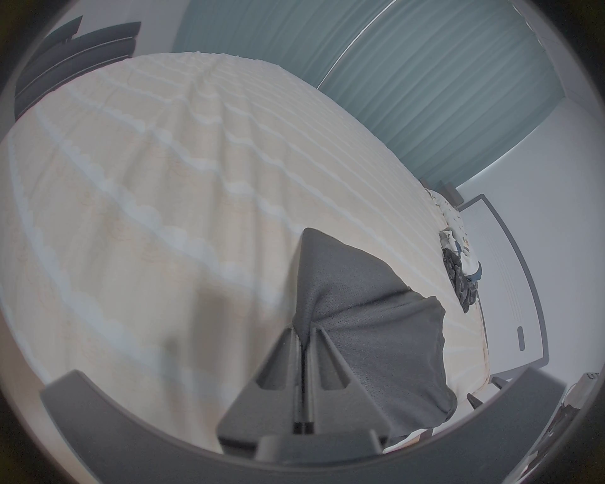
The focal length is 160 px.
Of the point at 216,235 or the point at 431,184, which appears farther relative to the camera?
the point at 431,184

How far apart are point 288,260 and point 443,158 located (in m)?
1.924

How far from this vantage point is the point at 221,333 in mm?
88

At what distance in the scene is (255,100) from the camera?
26.6cm

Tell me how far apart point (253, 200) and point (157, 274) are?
10.0 centimetres

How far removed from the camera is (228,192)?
0.137 m

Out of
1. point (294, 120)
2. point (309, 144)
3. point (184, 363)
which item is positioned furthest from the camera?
point (294, 120)

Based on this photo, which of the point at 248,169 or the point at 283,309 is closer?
the point at 283,309

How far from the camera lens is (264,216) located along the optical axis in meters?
0.148

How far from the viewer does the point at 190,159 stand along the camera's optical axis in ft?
0.417

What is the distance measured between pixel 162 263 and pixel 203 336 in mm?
53

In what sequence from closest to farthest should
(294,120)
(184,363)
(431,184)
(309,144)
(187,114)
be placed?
(184,363)
(187,114)
(309,144)
(294,120)
(431,184)

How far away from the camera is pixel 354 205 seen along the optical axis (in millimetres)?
261

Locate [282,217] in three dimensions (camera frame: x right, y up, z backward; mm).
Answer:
(-19, 24, -162)

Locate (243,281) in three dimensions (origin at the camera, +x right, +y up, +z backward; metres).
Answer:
(-0.041, -0.028, -0.110)

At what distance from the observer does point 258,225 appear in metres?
0.140

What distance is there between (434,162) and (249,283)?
193.6cm

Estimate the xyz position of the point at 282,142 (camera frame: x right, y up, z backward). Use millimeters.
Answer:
(-30, 155, -231)

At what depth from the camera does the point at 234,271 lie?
0.110 meters

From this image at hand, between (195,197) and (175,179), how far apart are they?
0.086ft

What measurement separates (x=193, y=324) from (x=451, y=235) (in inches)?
34.04

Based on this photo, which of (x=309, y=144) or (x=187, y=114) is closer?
(x=187, y=114)

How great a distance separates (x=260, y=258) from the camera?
12.7cm
